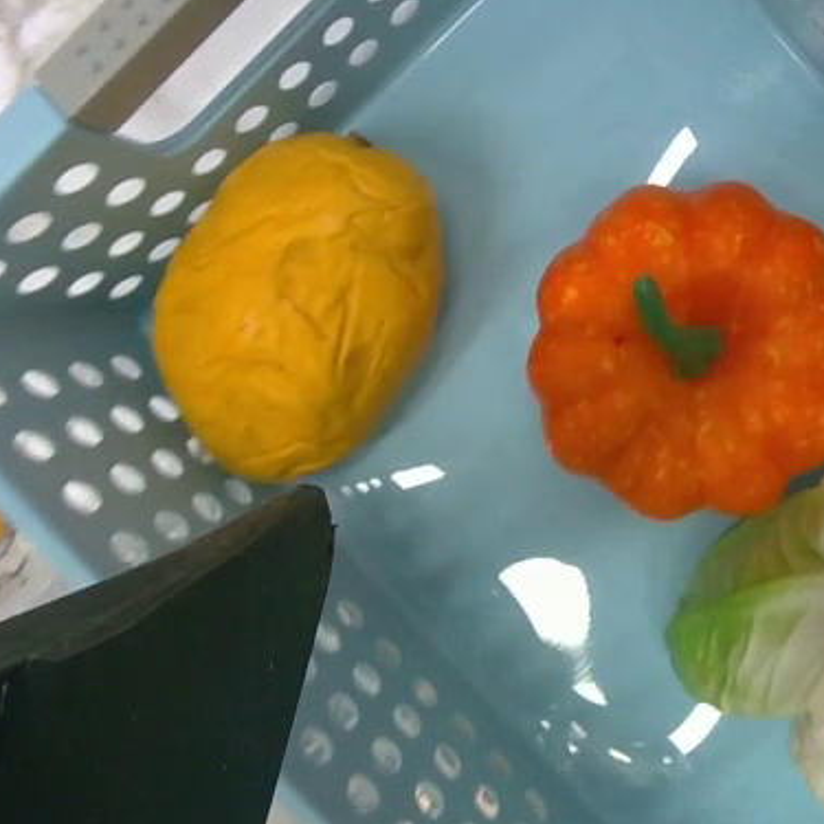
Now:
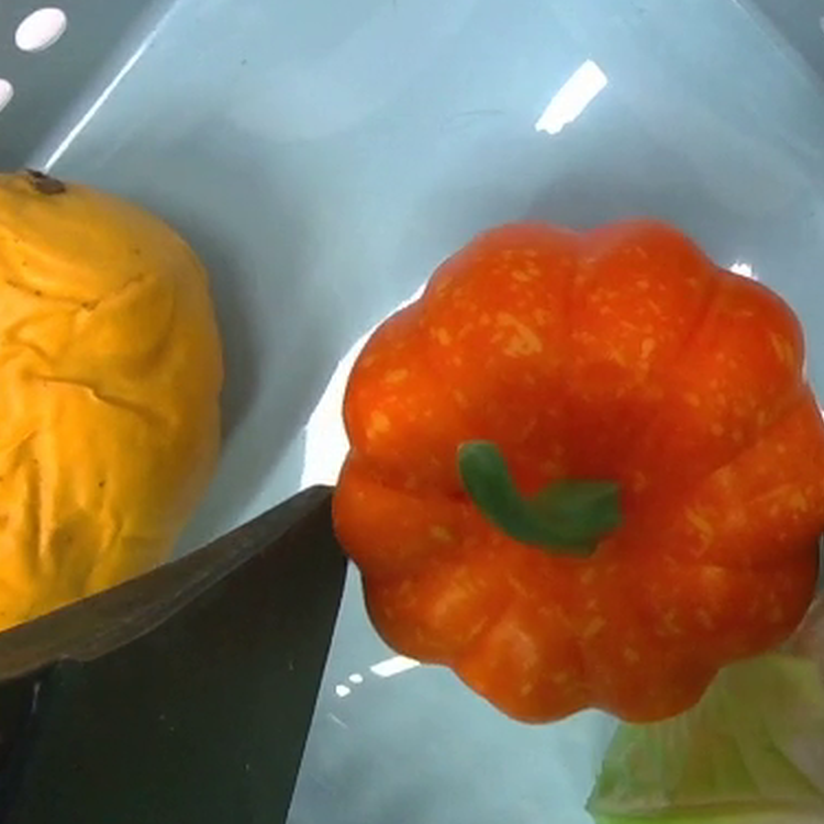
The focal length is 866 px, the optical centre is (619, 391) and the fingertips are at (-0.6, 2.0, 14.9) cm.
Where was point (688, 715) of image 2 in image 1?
[748, 538]
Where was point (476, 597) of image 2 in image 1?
[628, 409]
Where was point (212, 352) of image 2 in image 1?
[443, 260]
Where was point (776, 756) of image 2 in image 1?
[810, 547]
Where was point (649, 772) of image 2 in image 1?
[718, 579]
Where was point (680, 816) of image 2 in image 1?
[742, 589]
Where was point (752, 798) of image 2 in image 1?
[793, 572]
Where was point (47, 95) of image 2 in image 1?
[347, 97]
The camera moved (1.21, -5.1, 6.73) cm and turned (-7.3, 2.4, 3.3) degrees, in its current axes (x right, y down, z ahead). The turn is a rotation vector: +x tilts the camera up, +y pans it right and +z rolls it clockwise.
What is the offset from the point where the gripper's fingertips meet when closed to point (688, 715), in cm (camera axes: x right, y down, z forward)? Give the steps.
Match in image 1: (748, 538)
Lens distortion: small
With the camera's turn undone = (748, 538) rotated by (7.3, -2.4, -3.3) degrees = (715, 419)
Parallax in y = 419 - 715 = -296 px
Pixels from centre = 419 - 391 = 28 px
Depth = (focal length * move down - pixels from centre * move ahead) / parallax = (866 * (-5.1) - 28 * 6.73) / (-296) = (-4416.6 - 188.44) / (-296) = -4605.04 / (-296) = 15.6 cm
Right of the camera = (x - centre x) * depth / focal length = (688 - 619) * 15.6 / 866 = 1.2 cm
Down from the camera = (y - centre y) * depth / focal length = (715 - 391) * 15.6 / 866 = 5.8 cm
Offset = (right, down, depth) - fingertips = (1.2, 5.8, 15.6) - (-0.6, 2.0, 14.9) = (1.8, 3.8, 0.7) cm
Between the fingers? no
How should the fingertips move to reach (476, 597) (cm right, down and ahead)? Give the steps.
Match in image 1: (628, 409)
Lens distortion: small
With the camera's turn undone = (628, 409) rotated by (7.3, -2.4, -3.3) degrees = (589, 299)
Parallax in y = 299 - 597 = -298 px
Pixels from centre = 299 - 391 = -92 px
Depth = (focal length * move down - pixels from centre * move ahead) / parallax = (866 * (-5.1) - (-92) * 6.73) / (-298) = (-4416.6 - (-619.16)) / (-298) = -3797.44 / (-298) = 12.7 cm
Right of the camera = (x - centre x) * depth / focal length = (476 - 619) * 12.7 / 866 = -2.1 cm
Down from the camera = (y - centre y) * depth / focal length = (597 - 391) * 12.7 / 866 = 3.0 cm
Offset = (right, down, depth) - fingertips = (-2.1, 3.0, 12.7) - (-0.6, 2.0, 14.9) = (-1.5, 1.0, -2.2) cm
Between the fingers? yes
